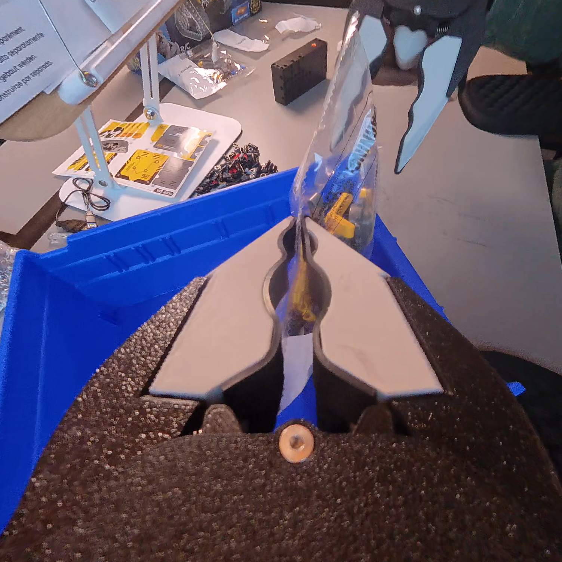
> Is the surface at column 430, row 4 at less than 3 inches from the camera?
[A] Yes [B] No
B
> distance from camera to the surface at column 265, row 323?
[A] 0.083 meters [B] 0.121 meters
A
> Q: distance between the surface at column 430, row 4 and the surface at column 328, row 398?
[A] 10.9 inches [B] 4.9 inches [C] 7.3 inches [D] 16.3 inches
A
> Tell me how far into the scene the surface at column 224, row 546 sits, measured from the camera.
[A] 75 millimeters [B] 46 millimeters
B
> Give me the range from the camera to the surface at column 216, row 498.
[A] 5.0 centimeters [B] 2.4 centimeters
A
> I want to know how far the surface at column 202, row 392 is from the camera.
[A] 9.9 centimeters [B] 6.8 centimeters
B
